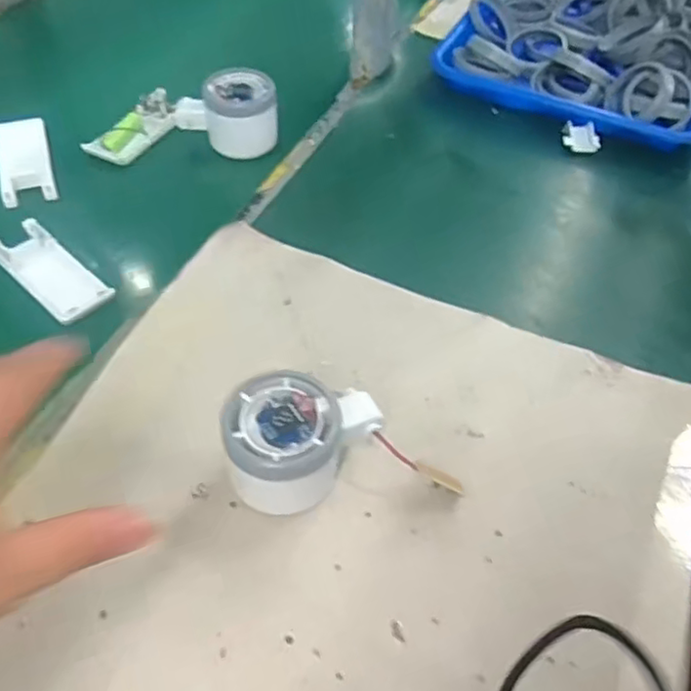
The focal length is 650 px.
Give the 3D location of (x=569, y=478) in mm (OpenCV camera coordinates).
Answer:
(124, 73, 358)

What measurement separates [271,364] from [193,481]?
89mm

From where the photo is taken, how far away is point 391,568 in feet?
1.061

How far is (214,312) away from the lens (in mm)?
420

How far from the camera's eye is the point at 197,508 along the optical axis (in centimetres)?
33.9

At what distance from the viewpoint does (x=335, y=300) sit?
0.440 metres

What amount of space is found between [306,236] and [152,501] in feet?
0.908

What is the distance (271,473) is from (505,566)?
0.127 m

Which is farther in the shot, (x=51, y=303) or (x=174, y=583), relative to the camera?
(x=51, y=303)

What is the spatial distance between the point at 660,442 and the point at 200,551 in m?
0.264

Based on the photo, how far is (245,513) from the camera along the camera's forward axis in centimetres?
33.7

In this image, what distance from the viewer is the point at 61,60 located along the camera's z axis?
798mm

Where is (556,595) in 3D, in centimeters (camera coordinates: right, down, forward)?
(10.3, 12.2, 31.6)

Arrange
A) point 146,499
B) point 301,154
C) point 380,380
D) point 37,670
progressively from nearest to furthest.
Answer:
point 37,670, point 146,499, point 380,380, point 301,154

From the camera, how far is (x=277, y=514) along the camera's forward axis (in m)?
0.337

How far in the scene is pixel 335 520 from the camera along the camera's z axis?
0.336 meters

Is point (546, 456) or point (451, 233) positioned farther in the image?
point (451, 233)

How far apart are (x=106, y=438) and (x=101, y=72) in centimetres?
64.7

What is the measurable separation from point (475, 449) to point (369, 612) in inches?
4.30

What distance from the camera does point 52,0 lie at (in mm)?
766

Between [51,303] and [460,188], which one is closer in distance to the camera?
[51,303]

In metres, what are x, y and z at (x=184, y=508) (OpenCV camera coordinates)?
(-0.084, 0.085, 0.339)

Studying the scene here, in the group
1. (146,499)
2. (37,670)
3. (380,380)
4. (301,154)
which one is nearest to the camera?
(37,670)
